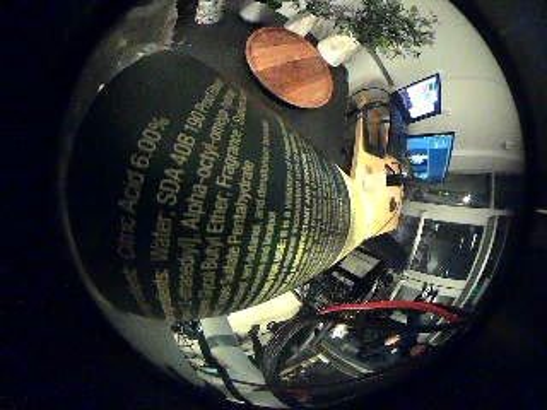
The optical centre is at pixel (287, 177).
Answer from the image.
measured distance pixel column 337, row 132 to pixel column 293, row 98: 0.206m
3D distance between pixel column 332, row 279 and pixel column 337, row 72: 1.286m
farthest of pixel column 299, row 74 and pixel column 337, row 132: pixel column 337, row 132
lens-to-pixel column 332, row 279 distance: 0.771m
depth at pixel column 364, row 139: 0.539m
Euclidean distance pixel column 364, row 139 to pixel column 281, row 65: 0.481m
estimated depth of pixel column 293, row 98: 0.263m
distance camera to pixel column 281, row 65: 0.244m
